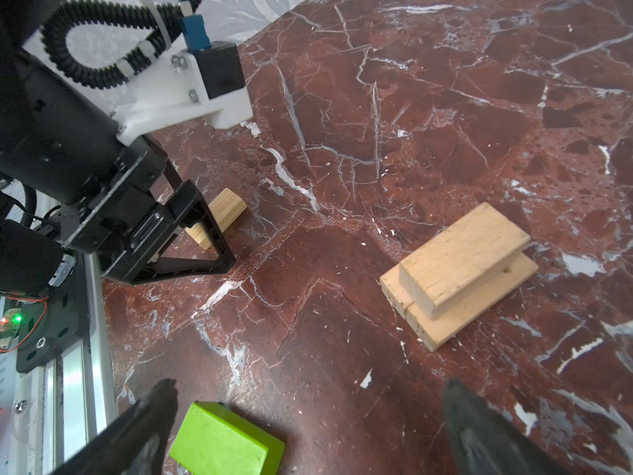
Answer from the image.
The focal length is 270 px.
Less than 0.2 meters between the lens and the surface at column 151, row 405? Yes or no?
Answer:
Yes.
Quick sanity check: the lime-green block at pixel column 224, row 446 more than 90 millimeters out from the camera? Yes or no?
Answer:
Yes.
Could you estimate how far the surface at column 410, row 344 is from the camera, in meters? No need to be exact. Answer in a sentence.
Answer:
The camera is separated from the surface at column 410, row 344 by 0.18 meters.
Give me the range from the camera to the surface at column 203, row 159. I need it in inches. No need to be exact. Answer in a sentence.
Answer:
The surface at column 203, row 159 has a depth from the camera of 14 inches.
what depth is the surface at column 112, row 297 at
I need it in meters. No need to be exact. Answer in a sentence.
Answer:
From where the picture was taken, the surface at column 112, row 297 is about 0.27 meters away.
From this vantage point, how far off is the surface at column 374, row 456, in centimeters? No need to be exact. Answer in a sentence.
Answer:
Seen from the camera, the surface at column 374, row 456 lies at a depth of 16 centimeters.
